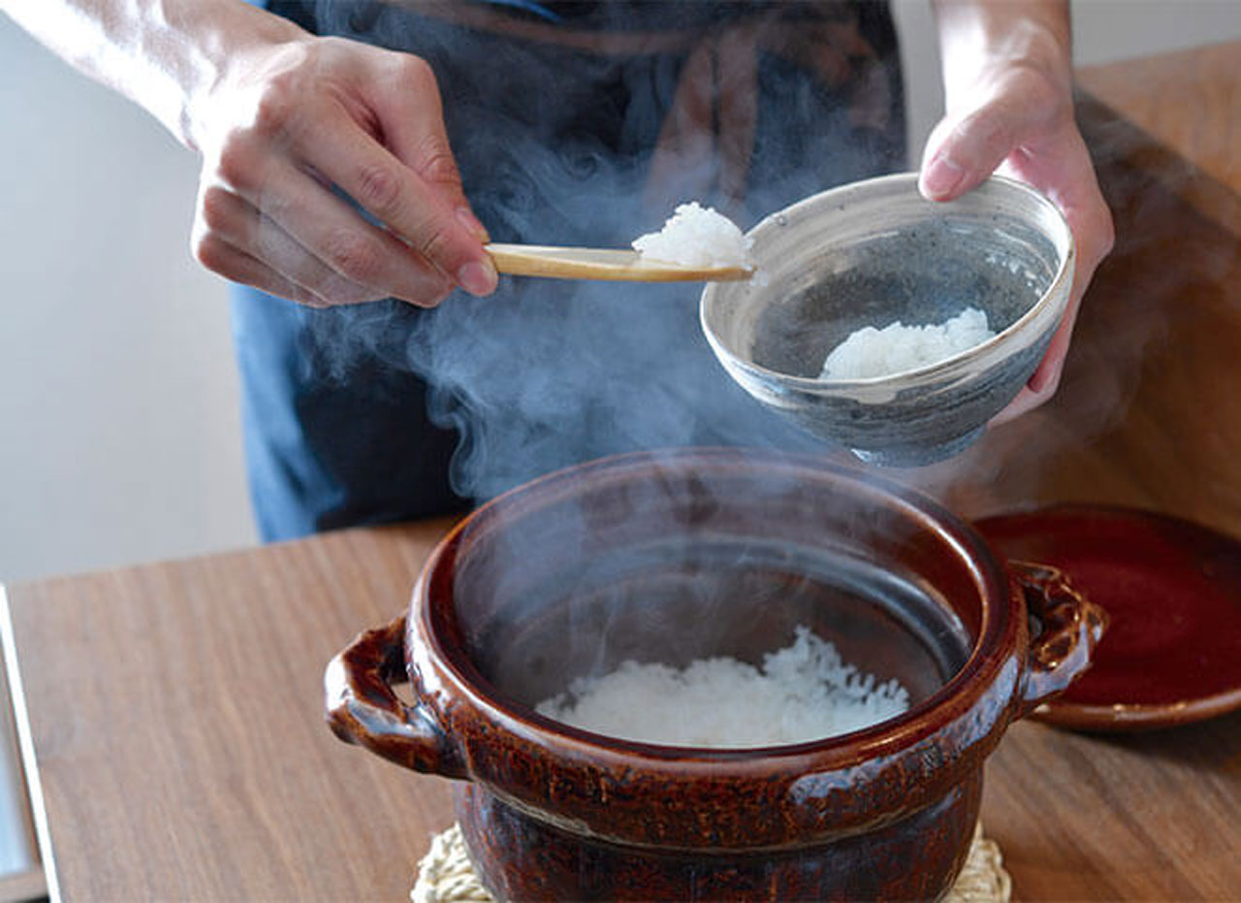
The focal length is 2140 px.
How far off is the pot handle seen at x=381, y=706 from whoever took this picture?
72.2 cm.
